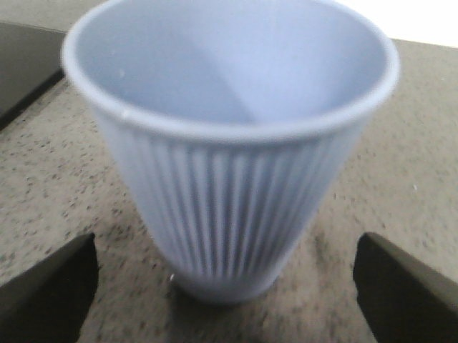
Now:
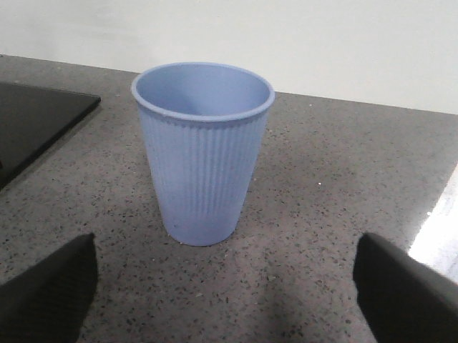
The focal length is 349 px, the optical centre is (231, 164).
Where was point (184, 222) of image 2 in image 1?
[195, 278]
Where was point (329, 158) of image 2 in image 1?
[423, 143]
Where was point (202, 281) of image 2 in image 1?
out of view
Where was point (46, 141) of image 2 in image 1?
[14, 109]
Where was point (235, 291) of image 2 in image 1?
out of view
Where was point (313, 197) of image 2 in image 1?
[404, 212]
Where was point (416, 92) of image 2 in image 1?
out of view
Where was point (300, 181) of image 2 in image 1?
[382, 182]
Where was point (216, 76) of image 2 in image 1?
[259, 8]
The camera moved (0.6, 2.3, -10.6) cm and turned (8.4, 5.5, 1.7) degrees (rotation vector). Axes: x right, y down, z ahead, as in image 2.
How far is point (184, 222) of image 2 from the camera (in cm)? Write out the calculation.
Same point in image 1: (195, 278)
Lens distortion: small
With the camera's turn undone = (195, 278) rotated by (-8.4, -5.5, -1.7) degrees = (162, 342)
Shift in y = 342 - 222 = 120 px
Pixels from centre = 342 - 164 = 178 px
Depth = (focal length · move down - pixels from centre · move ahead) / shift = (349 · 2.3 - 178 · (-10.6)) / 120 = (802.7 - (-1886.8)) / 120 = 2689.5 / 120 = 22.4 cm
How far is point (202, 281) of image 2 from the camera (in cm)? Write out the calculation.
Same point in image 1: out of view, so can't triangulate
Depth by eye ≈ 22.1 cm
